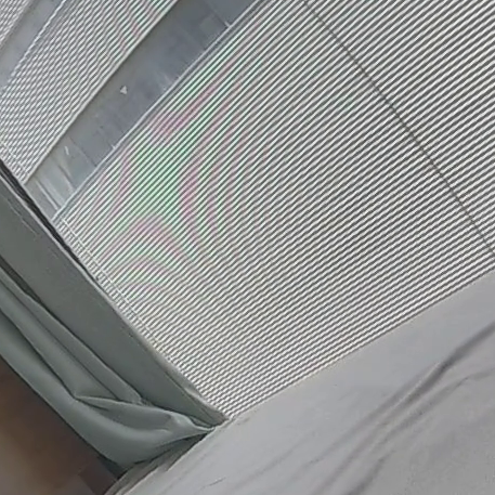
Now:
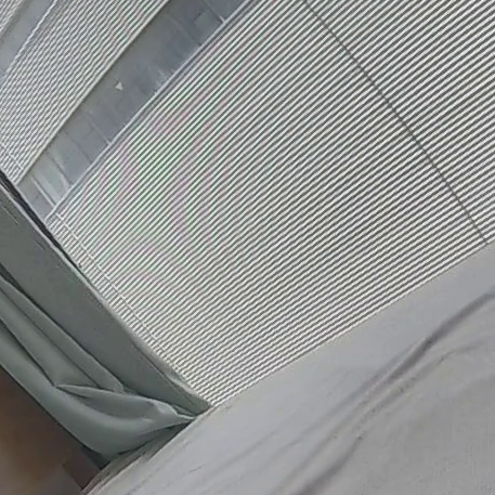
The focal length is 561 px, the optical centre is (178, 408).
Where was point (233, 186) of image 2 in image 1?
[251, 205]
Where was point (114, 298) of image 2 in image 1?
[132, 311]
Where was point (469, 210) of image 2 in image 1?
[480, 231]
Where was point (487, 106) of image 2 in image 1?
out of view
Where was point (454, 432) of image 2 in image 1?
[472, 458]
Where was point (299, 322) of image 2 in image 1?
[314, 337]
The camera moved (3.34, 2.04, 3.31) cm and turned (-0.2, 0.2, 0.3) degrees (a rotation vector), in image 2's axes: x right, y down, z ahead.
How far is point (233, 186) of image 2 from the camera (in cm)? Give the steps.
Match in image 1: (251, 205)
Lens distortion: too large to triangulate
Depth by eye: about 105.9 cm
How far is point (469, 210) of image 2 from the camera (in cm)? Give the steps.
Match in image 1: (480, 231)
Lens distortion: too large to triangulate
Depth by eye: about 89.9 cm
